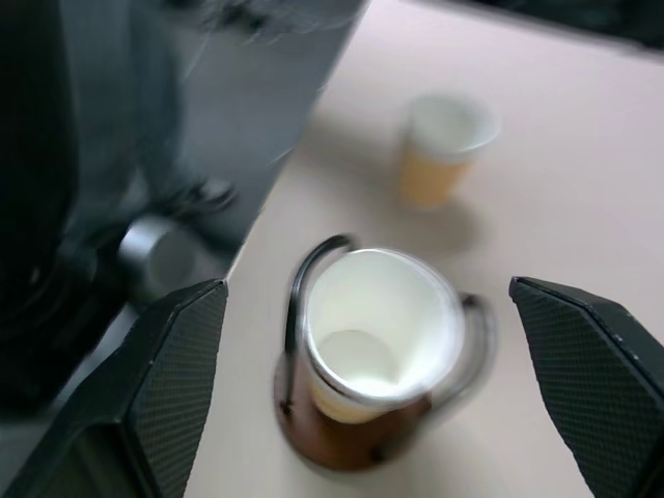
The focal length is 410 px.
- From the camera, how far is the spot at pixel column 443, row 201? Tell me briefly.
- Maybe 15.0 inches.
- 6 inches — is the spot at pixel column 619, row 335 closer than that to the camera? Answer yes or no.
- Yes
- From the camera, how far is the spot at pixel column 524, row 291? Tell me briefly.
- About 3.9 inches.
- how far between the spot at pixel column 524, row 291 and the spot at pixel column 166, row 304
Answer in a sentence.
- It comes to 3.2 inches.
- Depth-wise, which is further back, the spot at pixel column 166, row 304 or the spot at pixel column 379, row 254? Answer in a sentence.
- The spot at pixel column 379, row 254 is the farther one.
